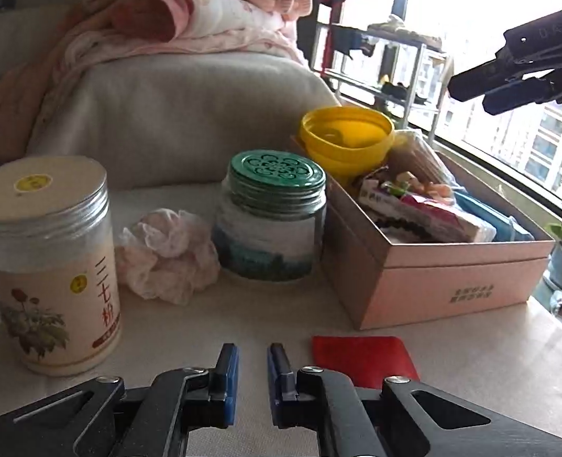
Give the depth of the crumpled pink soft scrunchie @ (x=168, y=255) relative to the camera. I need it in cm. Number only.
24.1

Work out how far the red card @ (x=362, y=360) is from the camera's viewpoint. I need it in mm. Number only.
232

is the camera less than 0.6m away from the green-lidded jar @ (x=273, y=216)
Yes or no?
yes

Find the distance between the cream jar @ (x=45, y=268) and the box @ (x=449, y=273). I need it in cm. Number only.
24.3

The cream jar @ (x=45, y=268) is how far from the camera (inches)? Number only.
5.9

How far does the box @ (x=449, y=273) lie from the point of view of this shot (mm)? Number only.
253

